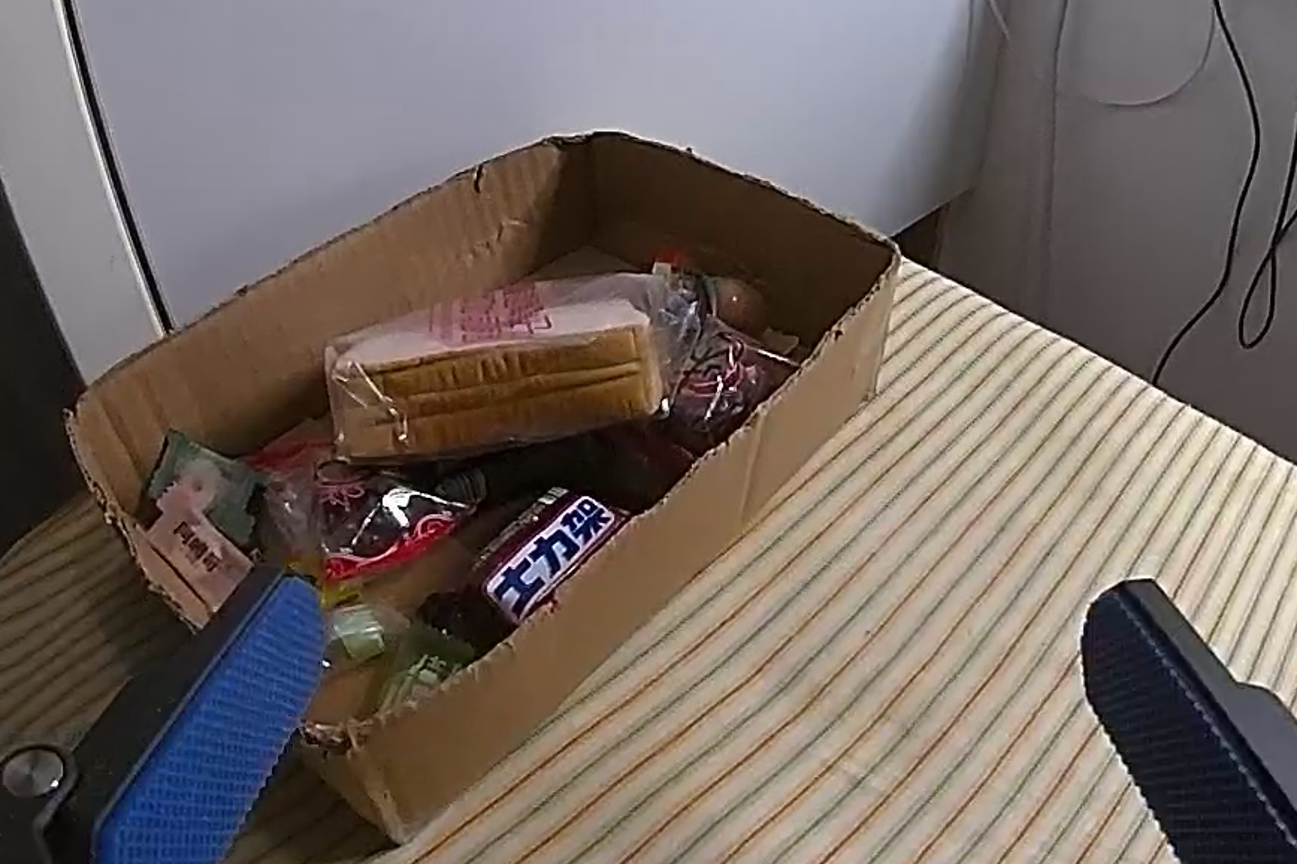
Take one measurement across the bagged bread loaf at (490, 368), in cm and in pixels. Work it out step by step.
Actual size ~ 11.2 cm
Edge pixels: (330, 397), (694, 333)
Size in pixels = sqrt((694 - 330)**2 + (397 - 333)**2) = 370 px
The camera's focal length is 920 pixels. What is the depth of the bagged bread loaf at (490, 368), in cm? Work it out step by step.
Depth = focal length * actual size / size in pixels = 920 * 11.2 / 370 = 27.8 cm
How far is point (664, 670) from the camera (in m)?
0.261
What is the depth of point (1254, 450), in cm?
32.8
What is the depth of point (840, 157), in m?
0.599
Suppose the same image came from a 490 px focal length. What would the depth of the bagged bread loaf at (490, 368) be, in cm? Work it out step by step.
Depth = focal length * actual size / size in pixels = 490 * 11.2 / 370 = 14.8 cm
